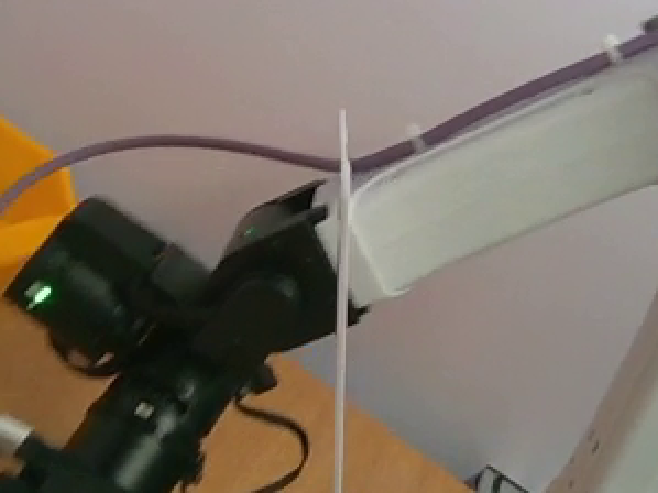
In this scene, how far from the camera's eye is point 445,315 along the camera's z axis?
2.614 ft

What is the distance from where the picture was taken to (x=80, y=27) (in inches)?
33.41

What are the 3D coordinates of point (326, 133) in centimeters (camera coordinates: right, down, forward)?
(-0.2, -10.4, 79.6)

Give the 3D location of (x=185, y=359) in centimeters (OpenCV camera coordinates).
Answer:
(-7.0, 5.6, 42.5)

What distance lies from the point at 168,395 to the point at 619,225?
46.8cm

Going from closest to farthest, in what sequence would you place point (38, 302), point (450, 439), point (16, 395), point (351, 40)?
1. point (38, 302)
2. point (16, 395)
3. point (351, 40)
4. point (450, 439)

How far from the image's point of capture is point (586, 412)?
0.79 metres

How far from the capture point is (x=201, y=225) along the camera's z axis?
2.771 feet

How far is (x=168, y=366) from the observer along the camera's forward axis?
1.385 feet

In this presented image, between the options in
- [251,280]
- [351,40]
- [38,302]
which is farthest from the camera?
[351,40]

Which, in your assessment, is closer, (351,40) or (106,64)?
(351,40)

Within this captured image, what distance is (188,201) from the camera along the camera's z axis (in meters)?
0.84

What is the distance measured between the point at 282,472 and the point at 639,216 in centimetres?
36.7

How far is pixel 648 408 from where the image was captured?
42.5 centimetres

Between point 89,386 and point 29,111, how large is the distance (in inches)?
14.95

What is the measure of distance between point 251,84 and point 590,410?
436mm

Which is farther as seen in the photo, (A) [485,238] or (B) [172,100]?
(B) [172,100]

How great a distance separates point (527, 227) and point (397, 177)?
2.48 inches

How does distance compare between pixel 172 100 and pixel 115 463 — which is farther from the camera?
pixel 172 100

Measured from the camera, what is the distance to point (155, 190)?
2.795 ft

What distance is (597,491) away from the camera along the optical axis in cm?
44.7

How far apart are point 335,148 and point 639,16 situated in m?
0.28

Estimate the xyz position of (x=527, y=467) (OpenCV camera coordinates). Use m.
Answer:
(0.190, 0.212, 0.824)
